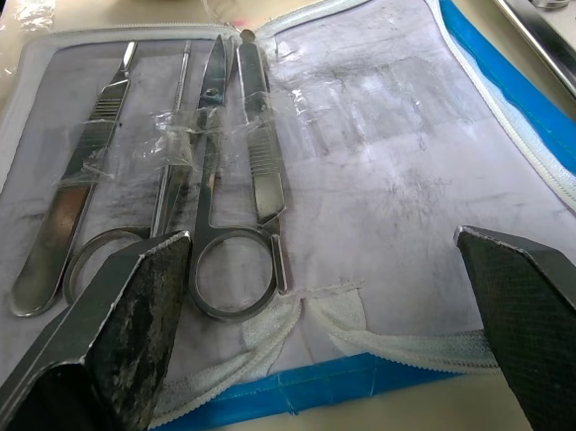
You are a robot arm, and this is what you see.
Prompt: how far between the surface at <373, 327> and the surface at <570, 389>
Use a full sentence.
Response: The distance separating the surface at <373, 327> and the surface at <570, 389> is roughly 3.9 centimeters.

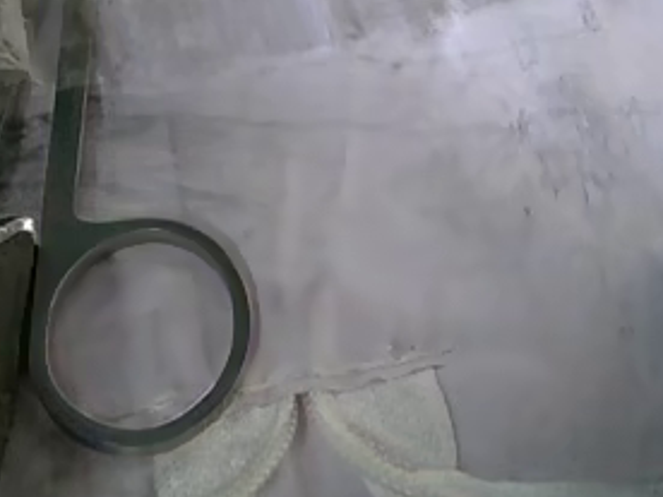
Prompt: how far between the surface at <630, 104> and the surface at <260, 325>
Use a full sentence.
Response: The distance separating the surface at <630, 104> and the surface at <260, 325> is roughly 5.3 centimeters.

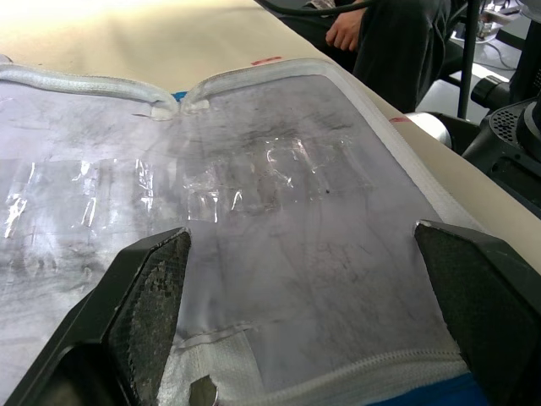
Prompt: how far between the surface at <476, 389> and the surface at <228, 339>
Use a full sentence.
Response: The distance separating the surface at <476, 389> and the surface at <228, 339> is roughly 5.7 centimeters.

